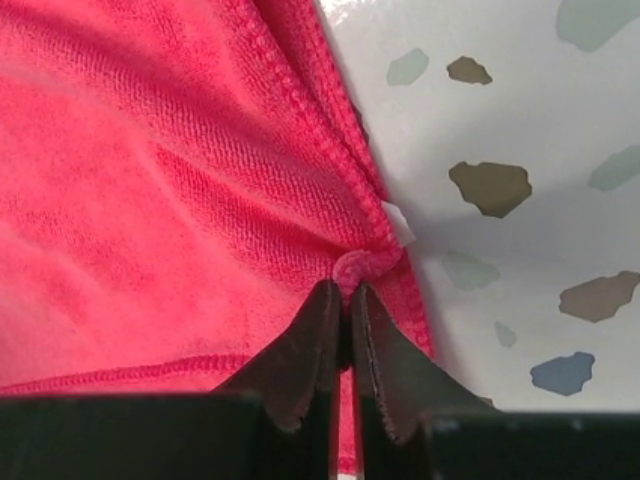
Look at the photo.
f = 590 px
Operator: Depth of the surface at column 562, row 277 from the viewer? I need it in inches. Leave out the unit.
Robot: 5.7
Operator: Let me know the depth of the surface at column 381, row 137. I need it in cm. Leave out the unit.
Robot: 15.0
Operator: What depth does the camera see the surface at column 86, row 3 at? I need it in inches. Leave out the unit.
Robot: 6.3
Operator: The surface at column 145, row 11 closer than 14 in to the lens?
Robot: Yes
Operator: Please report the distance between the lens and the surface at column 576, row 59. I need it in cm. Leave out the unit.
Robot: 12.3
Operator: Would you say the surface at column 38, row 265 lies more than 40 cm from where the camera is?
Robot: No
